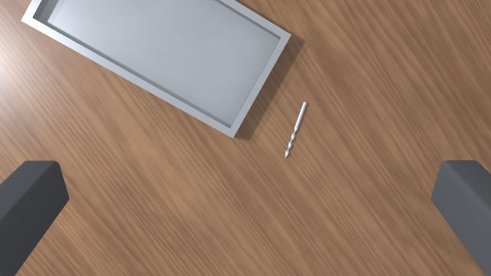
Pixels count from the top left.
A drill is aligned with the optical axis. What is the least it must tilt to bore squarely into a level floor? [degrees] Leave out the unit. 7
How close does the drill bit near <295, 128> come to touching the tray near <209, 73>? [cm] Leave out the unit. 4.5
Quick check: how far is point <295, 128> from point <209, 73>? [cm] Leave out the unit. 10.0
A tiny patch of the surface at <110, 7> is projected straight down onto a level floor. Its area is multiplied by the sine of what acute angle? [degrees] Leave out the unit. 90
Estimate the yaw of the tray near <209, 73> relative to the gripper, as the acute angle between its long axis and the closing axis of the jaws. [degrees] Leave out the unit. 30
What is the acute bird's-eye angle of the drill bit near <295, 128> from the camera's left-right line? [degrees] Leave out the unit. 71
